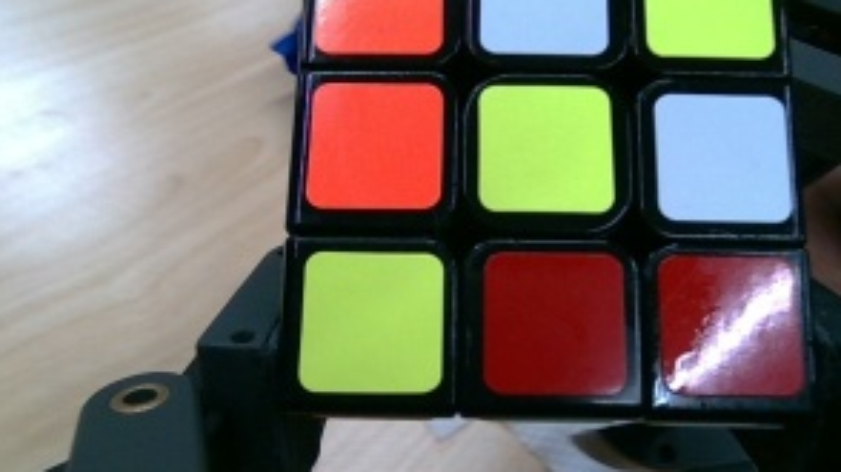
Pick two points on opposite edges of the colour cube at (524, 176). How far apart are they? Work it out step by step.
Real span ≈ 6.3 cm
Edge pixels: (293, 172), (793, 181)
Apparent span = √((793 - 293)² + (181 - 172)²) = 500 px
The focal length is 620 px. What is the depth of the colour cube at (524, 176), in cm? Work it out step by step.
Distance from the camera = focal length × real span / apparent span = 620 × 6.3 / 500 = 7.8 cm
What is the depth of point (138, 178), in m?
0.270
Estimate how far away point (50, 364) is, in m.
0.209
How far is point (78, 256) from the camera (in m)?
0.239
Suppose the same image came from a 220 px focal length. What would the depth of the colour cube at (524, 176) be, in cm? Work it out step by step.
Distance from the camera = focal length × real span / apparent span = 220 × 6.3 / 500 = 2.8 cm
